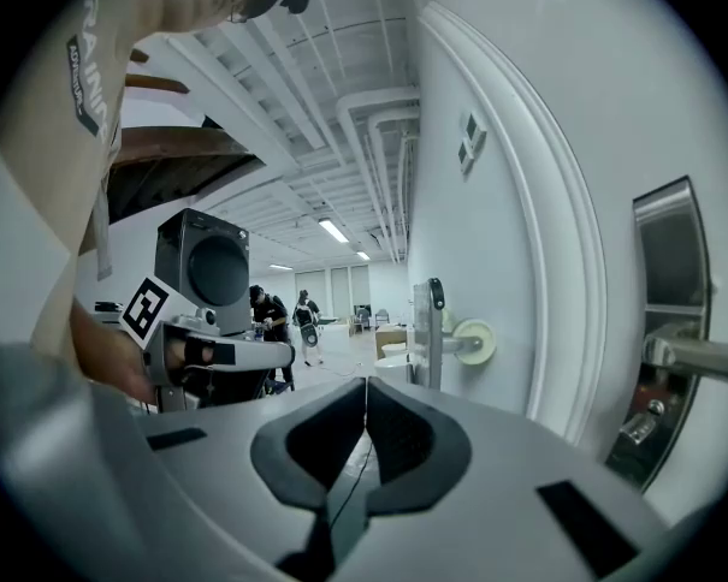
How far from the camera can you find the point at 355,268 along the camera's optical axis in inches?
165.75

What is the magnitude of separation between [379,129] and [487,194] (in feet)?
3.791

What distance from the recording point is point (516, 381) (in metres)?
0.301

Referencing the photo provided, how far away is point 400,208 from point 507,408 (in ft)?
8.114

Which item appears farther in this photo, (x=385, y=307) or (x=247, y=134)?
(x=385, y=307)

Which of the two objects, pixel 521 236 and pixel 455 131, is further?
pixel 455 131

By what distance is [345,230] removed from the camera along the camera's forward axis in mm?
3266

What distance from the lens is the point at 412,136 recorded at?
1036 mm

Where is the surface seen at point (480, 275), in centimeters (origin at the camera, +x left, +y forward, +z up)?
(-36.0, 50.2, 4.5)

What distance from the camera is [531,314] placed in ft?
0.882

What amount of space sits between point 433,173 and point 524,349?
1.003 metres

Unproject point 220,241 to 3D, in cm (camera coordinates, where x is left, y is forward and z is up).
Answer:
(99.7, 104.9, 34.2)

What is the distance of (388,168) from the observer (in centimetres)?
185.3

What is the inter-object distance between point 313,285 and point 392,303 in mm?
1942

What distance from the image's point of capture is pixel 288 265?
413.4 centimetres

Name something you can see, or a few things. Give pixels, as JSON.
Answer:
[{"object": "lever", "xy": [699, 356]}, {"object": "plate", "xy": [666, 281]}, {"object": "key", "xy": [635, 431]}]

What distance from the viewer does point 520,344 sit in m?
0.302

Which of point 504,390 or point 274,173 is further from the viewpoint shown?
point 274,173
